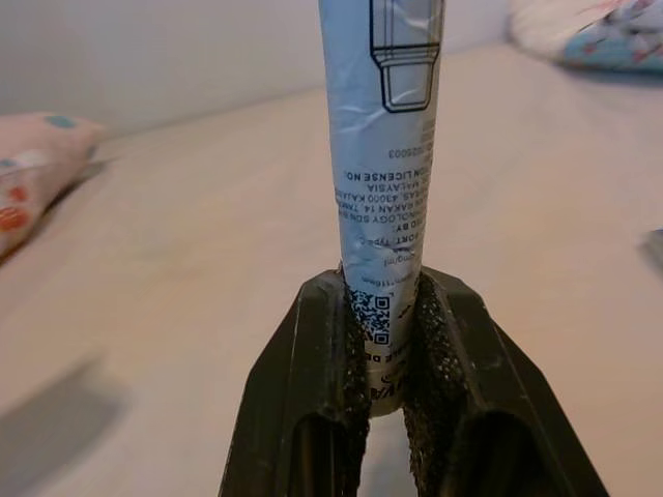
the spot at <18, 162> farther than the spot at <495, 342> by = 48.6 centimetres
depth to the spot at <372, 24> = 6.0 centimetres
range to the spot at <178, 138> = 83.0 centimetres
